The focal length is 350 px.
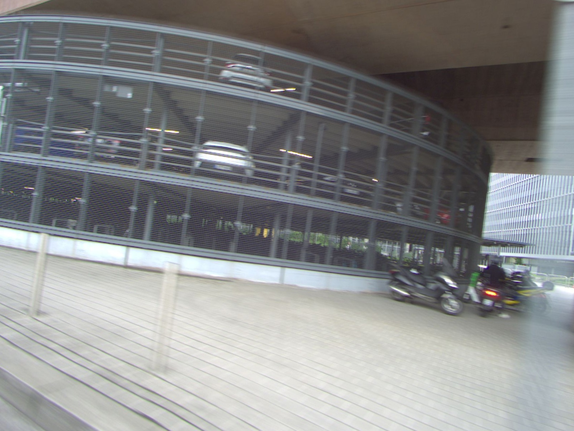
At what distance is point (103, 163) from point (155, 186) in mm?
1573

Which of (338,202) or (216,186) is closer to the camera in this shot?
(216,186)

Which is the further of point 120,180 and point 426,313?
point 120,180

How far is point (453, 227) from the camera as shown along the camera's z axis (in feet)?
44.3

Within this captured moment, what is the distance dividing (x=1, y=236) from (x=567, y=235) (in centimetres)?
1229

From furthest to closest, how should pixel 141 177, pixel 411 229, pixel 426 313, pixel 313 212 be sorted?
pixel 411 229, pixel 313 212, pixel 141 177, pixel 426 313

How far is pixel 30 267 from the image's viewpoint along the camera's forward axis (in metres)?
7.05

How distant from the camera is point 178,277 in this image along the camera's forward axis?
869 cm

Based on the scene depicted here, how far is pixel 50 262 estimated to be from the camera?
26.3 feet

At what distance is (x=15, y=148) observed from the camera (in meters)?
9.82

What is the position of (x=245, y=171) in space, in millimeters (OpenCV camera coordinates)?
(-1164, -1163, 9849)

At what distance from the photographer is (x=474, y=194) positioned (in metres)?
14.8

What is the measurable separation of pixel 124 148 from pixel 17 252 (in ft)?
12.4

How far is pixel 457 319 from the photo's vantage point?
8552 millimetres

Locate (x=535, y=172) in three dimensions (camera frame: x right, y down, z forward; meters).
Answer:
(15.98, -2.64, 23.36)

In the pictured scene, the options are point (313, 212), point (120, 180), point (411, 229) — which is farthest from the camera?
point (411, 229)

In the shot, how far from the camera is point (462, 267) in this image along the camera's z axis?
570 inches

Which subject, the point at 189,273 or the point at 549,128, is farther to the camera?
the point at 189,273

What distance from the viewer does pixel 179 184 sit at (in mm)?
9538

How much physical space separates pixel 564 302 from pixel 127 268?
949 cm

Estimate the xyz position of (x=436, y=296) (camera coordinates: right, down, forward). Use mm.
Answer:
(3877, 2029, 9290)

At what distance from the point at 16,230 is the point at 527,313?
15754mm

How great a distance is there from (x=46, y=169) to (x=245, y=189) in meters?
5.61
